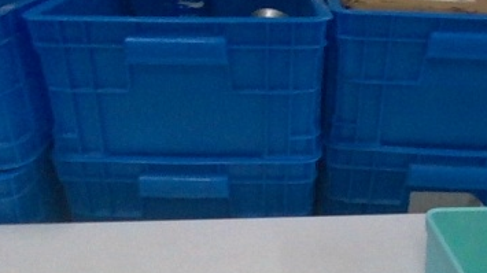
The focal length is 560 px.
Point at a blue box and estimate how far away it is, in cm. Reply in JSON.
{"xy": [146, 82], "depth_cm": 59.1}
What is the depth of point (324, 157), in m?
0.699
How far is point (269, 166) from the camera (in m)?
0.643
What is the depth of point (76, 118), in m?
0.613
